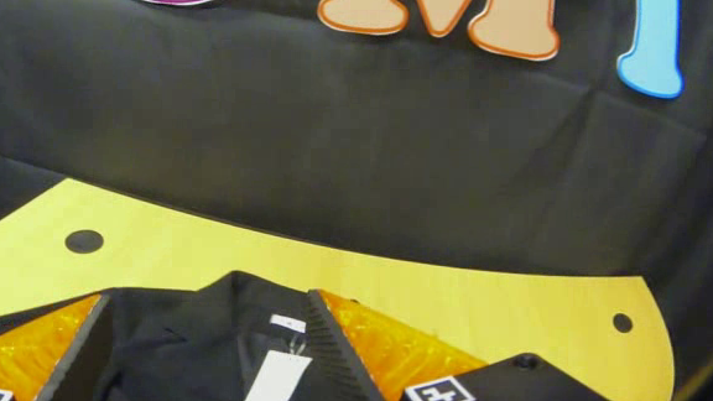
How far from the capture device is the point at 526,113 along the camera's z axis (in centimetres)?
56.6

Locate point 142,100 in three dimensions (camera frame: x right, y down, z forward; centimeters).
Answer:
(-33.1, -18.1, 56.3)

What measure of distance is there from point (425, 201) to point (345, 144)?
16.3cm

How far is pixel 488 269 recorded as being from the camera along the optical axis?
27.75 inches

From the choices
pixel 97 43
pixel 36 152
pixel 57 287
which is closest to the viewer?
pixel 57 287

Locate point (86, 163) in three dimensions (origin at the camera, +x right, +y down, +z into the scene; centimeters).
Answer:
(-48.6, -7.1, 62.2)

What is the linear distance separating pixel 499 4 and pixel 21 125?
33.87 inches

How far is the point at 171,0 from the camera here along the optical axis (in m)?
0.484

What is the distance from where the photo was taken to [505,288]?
0.618 m

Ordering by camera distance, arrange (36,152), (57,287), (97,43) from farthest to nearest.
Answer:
(36,152), (97,43), (57,287)

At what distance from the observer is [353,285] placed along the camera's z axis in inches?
21.95

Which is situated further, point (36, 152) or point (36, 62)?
point (36, 152)

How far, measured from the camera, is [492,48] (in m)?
0.521

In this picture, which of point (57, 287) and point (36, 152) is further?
point (36, 152)

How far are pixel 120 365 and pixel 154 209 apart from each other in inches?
13.82

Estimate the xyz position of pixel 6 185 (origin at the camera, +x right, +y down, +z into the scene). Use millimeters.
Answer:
(-742, -21, 644)

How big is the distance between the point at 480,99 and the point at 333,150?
0.774 ft

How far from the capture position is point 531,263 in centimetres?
69.2

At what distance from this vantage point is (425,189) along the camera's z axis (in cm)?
63.2

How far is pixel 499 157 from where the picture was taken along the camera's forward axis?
1.973ft

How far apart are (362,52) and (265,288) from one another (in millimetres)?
371

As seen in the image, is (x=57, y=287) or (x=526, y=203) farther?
(x=526, y=203)

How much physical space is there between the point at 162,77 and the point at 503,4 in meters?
0.524
